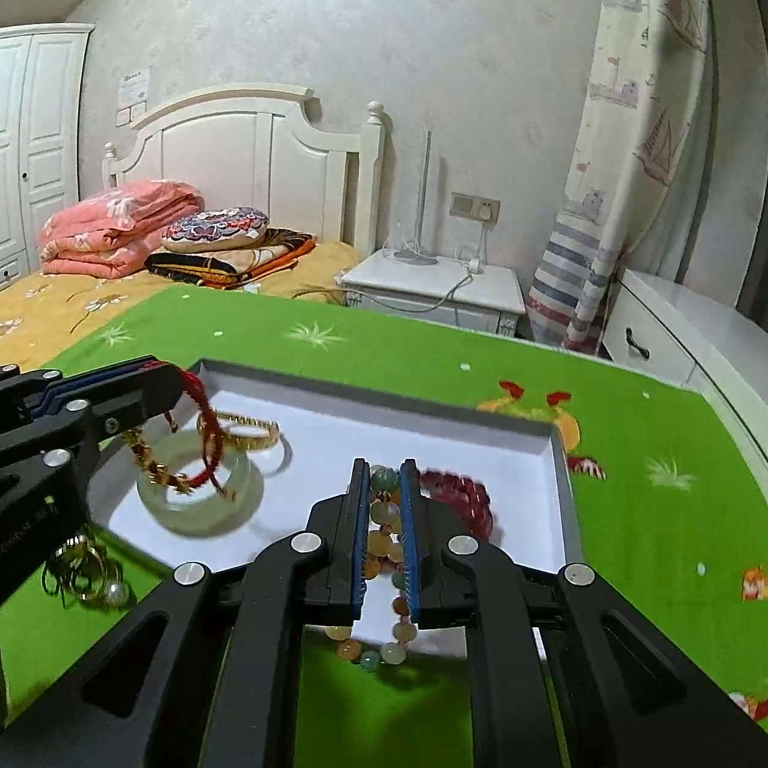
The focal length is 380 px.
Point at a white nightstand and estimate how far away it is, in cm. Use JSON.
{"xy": [490, 303], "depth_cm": 98.0}
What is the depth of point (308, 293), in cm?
100.1
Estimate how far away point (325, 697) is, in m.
0.124
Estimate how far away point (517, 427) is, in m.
0.261
